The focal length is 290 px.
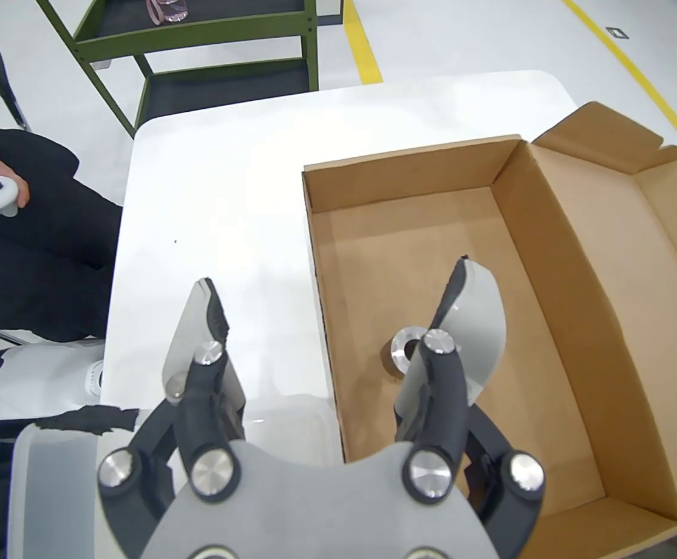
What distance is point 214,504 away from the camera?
0.053 metres

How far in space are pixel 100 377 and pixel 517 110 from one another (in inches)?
29.58

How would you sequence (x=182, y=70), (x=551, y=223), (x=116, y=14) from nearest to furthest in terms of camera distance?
(x=551, y=223) → (x=116, y=14) → (x=182, y=70)

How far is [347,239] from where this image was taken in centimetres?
30.0

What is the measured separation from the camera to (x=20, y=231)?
16.30 inches

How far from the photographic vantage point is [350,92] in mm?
373

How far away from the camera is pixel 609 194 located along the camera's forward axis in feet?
0.894

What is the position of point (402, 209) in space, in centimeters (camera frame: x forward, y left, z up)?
(30.8, -6.7, 7.4)

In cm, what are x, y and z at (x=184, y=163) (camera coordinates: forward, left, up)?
(34.8, 19.1, 14.3)

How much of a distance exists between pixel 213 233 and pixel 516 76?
44.8 centimetres

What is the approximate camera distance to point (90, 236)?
0.472 meters

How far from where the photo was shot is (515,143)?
25.9 cm

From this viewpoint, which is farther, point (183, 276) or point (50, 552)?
point (183, 276)

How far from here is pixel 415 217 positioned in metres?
0.305

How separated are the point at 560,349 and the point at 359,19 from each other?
1.716m

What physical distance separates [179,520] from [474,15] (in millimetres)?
1989

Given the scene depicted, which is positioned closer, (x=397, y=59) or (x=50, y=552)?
(x=50, y=552)

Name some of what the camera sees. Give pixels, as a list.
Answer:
- silver metal ring (403, 353)
